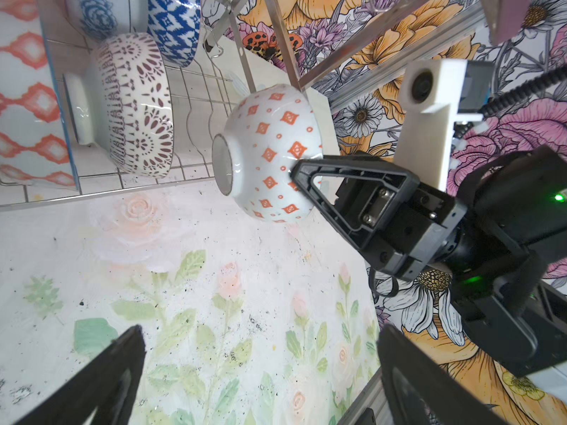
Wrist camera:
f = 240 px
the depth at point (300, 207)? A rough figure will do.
approximately 19 centimetres
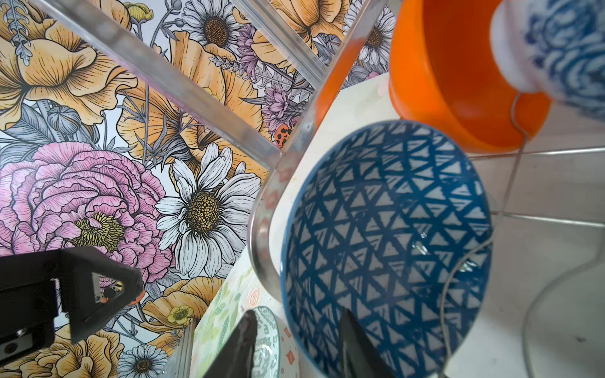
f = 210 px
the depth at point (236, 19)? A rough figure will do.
approximately 48 centimetres
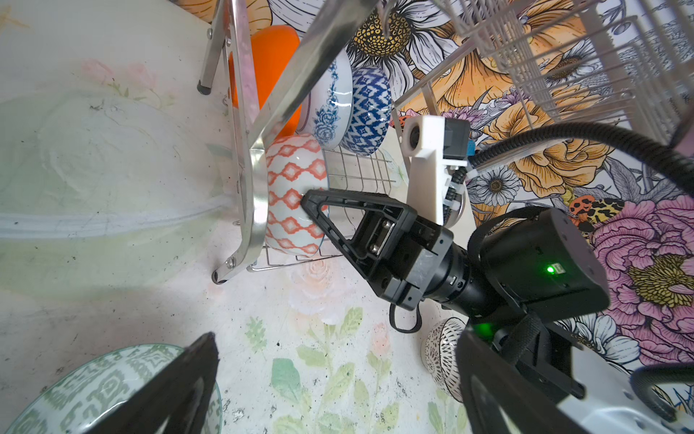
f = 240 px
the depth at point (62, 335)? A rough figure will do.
approximately 19 centimetres
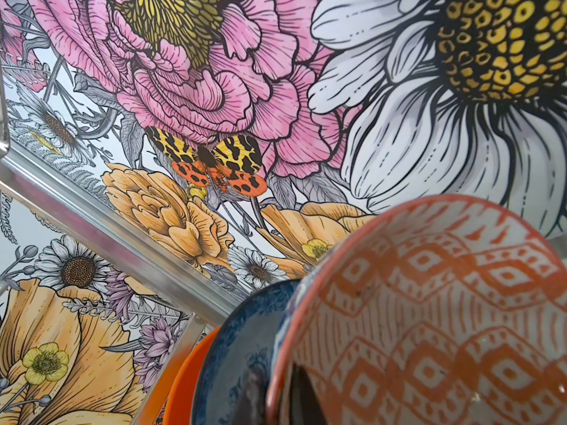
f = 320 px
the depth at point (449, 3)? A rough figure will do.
approximately 16 centimetres
